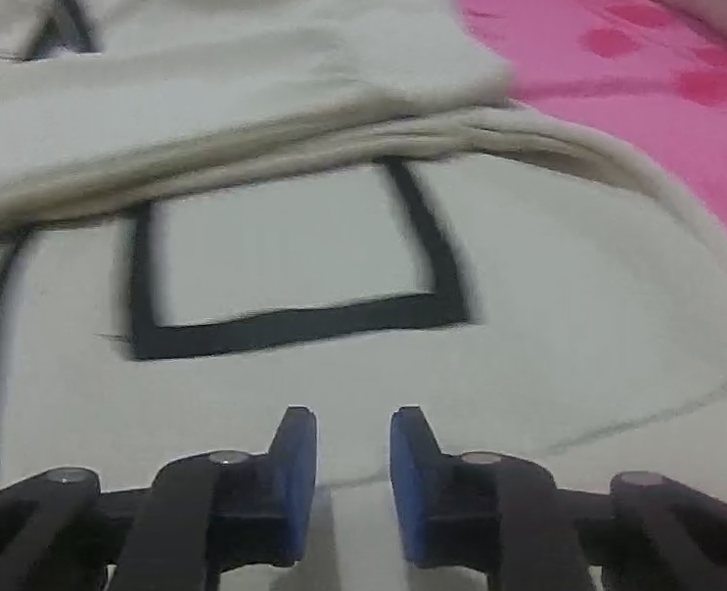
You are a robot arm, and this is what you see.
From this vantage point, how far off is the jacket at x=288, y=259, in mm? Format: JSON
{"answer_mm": 265}
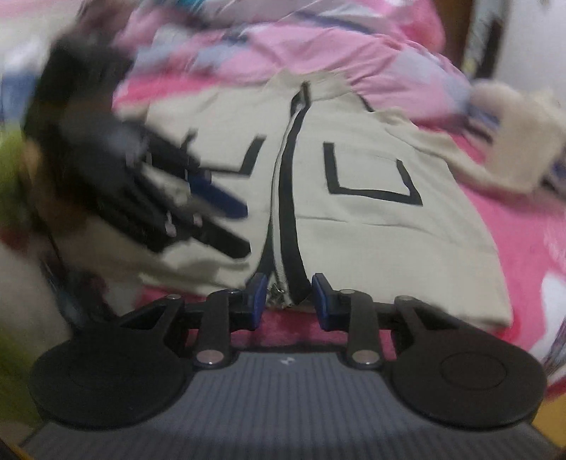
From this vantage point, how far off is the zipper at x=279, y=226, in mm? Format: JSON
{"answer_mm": 216}
